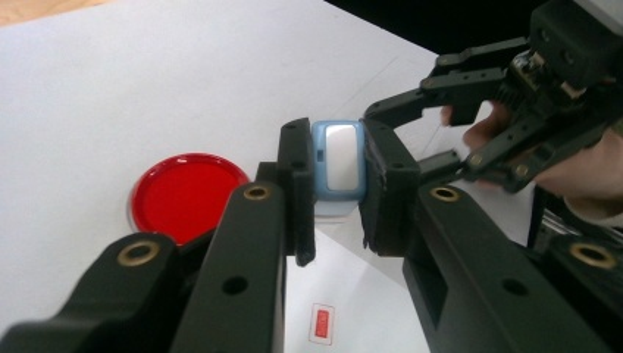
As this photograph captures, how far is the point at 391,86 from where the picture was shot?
373mm

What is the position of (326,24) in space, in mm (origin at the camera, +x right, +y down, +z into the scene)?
(21, -212, 442)

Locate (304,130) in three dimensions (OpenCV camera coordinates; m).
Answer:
(-0.002, -0.015, 0.105)

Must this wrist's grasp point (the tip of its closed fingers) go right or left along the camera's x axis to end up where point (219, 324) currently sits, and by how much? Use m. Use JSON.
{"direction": "left", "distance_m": 0.018}

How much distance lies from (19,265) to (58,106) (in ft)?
0.446

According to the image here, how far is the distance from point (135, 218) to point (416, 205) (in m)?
0.172

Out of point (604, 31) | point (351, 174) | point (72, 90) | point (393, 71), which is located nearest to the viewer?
point (351, 174)

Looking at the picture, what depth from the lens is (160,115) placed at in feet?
0.881

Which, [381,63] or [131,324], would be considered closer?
[131,324]

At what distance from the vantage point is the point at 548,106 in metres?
0.176

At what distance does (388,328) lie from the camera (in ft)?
0.637

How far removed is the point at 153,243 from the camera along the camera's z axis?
0.062 meters

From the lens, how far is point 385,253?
0.093 m

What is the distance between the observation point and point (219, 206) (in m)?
0.210

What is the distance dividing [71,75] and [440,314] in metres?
0.337

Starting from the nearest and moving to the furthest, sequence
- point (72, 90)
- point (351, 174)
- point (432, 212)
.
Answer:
point (432, 212) < point (351, 174) < point (72, 90)

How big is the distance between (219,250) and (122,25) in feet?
1.242

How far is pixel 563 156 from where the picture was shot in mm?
172

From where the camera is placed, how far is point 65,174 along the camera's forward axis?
8.49 inches

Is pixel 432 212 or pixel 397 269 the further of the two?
pixel 397 269

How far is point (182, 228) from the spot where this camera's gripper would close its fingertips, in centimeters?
12.5

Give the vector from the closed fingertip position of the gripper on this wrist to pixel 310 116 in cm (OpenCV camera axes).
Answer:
(-0.6, -5.3, 19.9)

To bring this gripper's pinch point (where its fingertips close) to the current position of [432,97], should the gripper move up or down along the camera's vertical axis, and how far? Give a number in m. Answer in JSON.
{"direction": "up", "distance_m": 0.048}

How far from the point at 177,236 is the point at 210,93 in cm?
15.8

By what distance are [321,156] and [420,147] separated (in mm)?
233

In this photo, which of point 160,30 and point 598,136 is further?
point 160,30

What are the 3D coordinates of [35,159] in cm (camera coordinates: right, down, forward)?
(-19.0, -1.2, 21.8)
